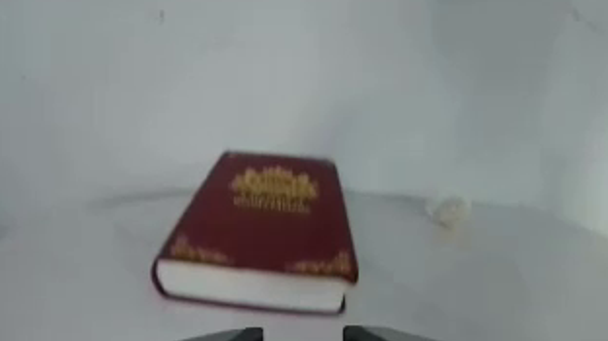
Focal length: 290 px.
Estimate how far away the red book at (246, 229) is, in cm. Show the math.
Real size ≈ 15.3 cm
Edges: (176, 223), (351, 240)
Size in pixels = sqrt((351 - 176)^2 + (240 - 223)^2) = 176 px
Depth = focal length * real size / size in pixels = 290 * 15.3 / 176 = 25.2 cm
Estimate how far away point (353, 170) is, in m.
0.41
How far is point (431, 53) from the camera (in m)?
0.34
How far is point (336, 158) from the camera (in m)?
0.40
